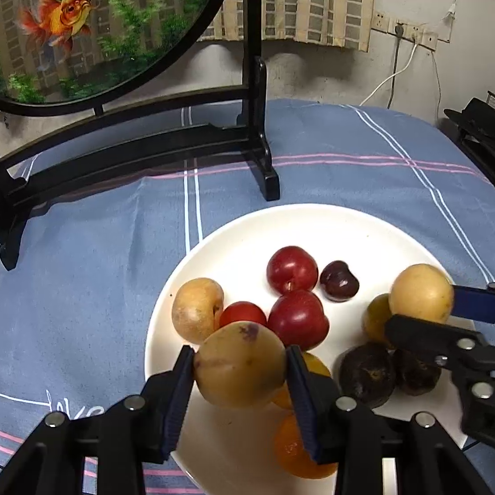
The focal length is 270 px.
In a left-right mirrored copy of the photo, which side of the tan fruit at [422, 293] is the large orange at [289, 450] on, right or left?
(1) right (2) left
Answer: 1
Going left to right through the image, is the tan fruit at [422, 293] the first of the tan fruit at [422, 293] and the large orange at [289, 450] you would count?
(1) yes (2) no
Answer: 2
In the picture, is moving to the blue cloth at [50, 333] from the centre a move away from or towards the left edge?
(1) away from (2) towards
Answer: 2
